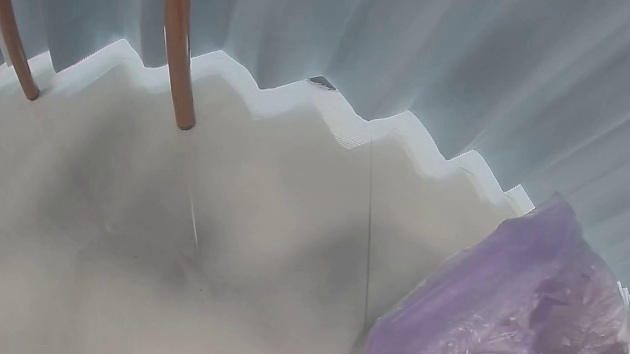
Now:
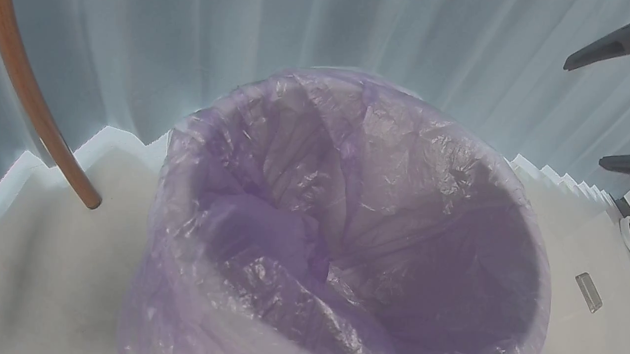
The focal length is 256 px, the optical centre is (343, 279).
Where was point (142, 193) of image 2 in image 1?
[241, 135]
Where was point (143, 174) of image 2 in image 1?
[246, 116]
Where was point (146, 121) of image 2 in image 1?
[270, 65]
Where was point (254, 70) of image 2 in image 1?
[403, 68]
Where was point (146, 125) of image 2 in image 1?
[268, 69]
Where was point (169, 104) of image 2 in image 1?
[299, 58]
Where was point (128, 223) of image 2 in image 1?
[218, 160]
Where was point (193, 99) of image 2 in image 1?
[322, 62]
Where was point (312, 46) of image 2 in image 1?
[454, 67]
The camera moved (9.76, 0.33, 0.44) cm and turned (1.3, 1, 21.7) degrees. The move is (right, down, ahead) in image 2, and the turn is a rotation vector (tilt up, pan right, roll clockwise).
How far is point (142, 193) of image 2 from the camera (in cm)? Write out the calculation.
Same point in image 1: (241, 135)
Lens distortion: too large to triangulate
Estimated depth ~ 33.6 cm
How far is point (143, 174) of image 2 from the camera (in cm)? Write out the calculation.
Same point in image 1: (246, 116)
Lens distortion: too large to triangulate
Estimated depth ~ 35.1 cm
